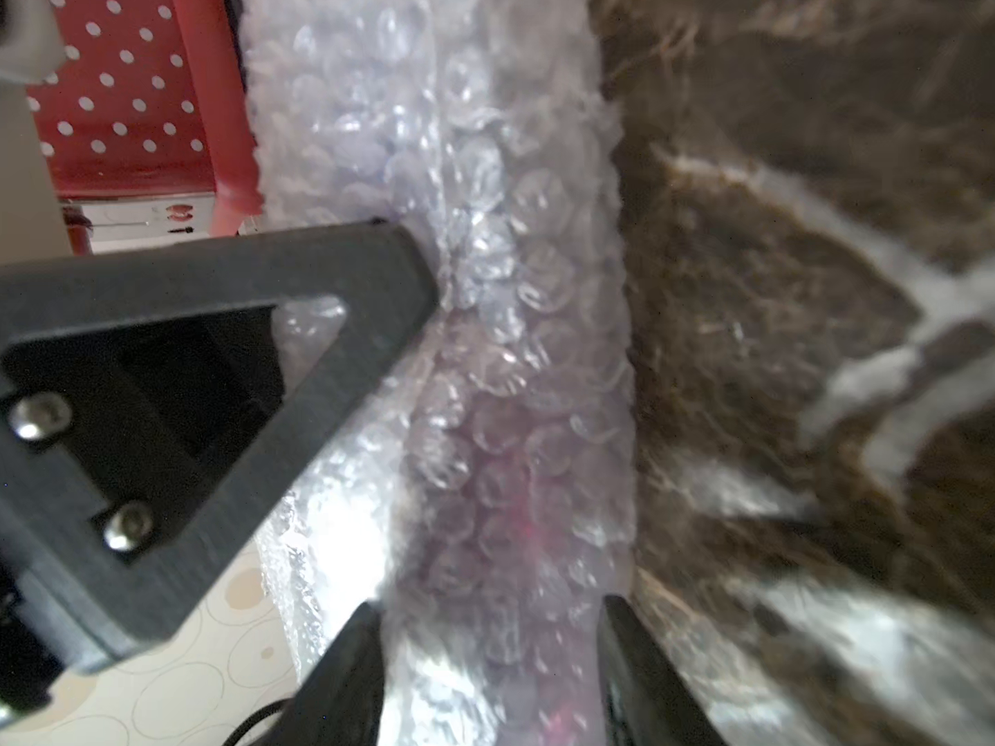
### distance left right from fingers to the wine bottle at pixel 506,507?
right 2 millimetres

